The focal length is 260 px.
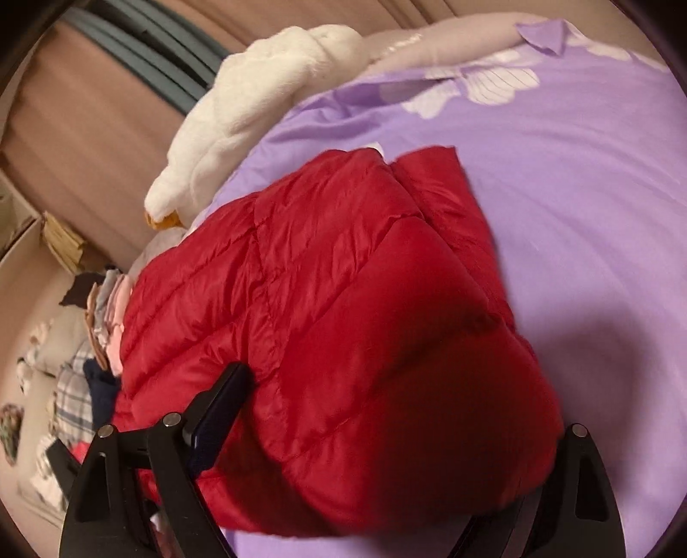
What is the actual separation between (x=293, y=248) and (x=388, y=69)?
1.045ft

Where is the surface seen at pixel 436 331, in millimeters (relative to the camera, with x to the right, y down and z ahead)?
(27, 10, 72)

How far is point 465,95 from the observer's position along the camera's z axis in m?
0.20

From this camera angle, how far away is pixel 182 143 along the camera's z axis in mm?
393

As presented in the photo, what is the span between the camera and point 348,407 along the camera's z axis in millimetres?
77

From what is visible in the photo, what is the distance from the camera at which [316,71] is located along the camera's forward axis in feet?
0.95

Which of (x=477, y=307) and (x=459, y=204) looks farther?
(x=459, y=204)

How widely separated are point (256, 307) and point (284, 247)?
32 mm

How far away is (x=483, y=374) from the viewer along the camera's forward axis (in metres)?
0.06

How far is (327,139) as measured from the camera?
0.32m

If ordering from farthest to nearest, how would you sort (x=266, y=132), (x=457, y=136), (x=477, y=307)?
(x=266, y=132) → (x=457, y=136) → (x=477, y=307)

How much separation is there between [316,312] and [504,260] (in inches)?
3.48

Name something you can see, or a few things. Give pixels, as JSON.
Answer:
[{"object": "jacket", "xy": [343, 326]}]

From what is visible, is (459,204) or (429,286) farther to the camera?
(459,204)

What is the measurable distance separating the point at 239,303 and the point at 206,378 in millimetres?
43

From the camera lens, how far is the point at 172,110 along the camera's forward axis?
2.562 ft

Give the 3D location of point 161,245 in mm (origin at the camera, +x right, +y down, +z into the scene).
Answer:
(-825, -224, 985)

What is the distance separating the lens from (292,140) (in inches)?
12.64
